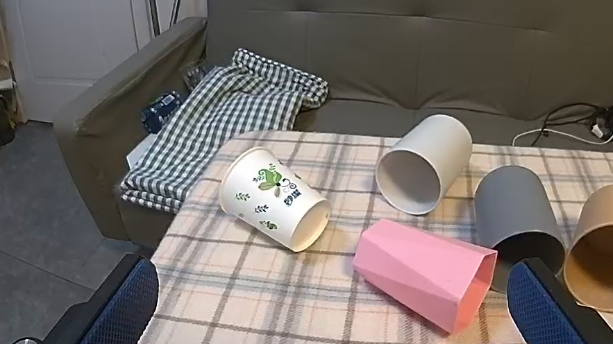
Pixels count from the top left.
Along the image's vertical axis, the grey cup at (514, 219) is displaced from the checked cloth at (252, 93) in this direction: down.
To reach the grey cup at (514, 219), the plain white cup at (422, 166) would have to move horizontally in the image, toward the right.
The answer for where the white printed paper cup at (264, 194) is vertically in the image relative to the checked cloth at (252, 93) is down.
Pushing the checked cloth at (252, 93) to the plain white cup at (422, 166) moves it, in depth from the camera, closer
